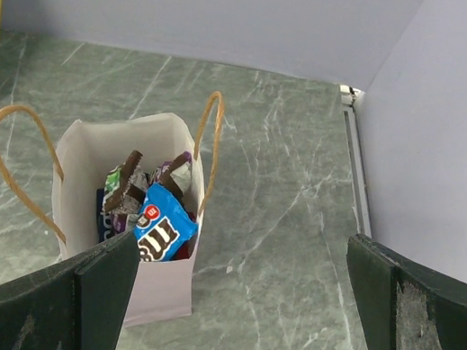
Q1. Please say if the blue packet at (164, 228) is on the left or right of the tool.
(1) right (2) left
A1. (2) left

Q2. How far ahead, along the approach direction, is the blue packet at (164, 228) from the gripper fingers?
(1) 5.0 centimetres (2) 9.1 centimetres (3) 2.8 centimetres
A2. (2) 9.1 centimetres

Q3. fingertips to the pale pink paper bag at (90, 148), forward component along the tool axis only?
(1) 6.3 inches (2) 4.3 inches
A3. (1) 6.3 inches

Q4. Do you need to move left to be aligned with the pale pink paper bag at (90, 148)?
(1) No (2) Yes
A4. (2) Yes

